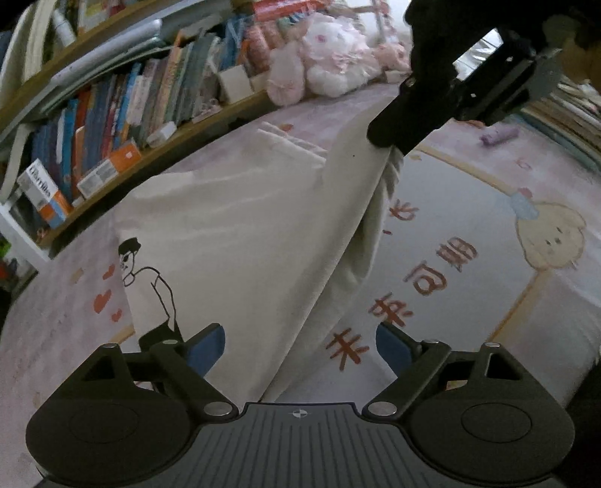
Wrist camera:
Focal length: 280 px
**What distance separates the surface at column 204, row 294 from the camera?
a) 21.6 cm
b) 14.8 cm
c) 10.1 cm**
a

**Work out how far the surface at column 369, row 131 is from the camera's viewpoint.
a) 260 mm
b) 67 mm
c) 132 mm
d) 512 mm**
c

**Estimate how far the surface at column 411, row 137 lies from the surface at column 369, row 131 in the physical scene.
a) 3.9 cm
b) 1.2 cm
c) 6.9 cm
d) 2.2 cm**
d

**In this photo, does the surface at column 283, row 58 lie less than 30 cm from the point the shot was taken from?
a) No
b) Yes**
a

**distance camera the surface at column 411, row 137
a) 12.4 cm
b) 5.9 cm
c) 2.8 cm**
a

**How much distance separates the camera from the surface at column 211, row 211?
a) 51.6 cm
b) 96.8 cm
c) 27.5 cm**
c

